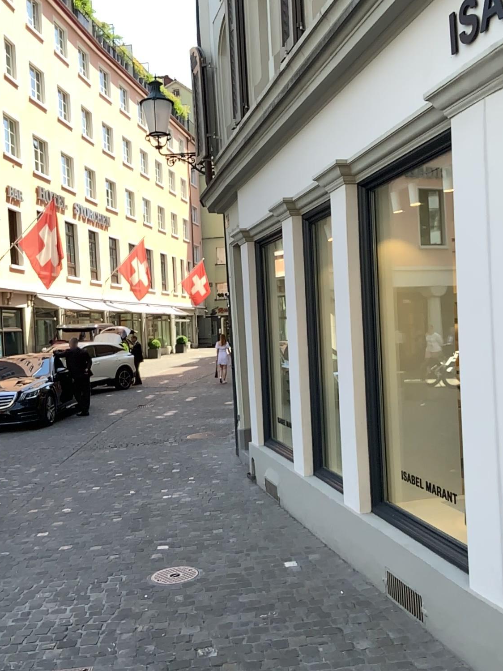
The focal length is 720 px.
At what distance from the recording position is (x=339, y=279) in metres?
4.85

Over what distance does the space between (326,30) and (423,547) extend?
3081 millimetres

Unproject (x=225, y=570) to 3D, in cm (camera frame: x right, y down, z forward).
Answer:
(-18, 160, 489)

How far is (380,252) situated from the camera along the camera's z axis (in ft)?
15.7

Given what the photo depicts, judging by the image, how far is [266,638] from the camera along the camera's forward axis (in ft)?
12.3

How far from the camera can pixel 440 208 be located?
4.72 m

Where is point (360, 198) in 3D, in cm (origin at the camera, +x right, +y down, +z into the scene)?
(72, -91, 474)

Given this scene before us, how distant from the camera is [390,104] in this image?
12.9 ft

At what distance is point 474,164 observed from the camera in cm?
307

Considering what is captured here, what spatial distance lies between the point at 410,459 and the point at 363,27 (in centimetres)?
273

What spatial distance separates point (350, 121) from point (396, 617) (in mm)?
2958

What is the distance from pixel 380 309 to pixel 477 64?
2.06 metres

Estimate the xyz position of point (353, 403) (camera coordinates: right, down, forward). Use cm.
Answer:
(69, 46, 482)

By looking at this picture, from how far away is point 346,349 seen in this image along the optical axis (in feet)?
15.9

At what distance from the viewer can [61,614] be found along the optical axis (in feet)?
14.2

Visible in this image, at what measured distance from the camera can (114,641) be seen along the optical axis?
388cm
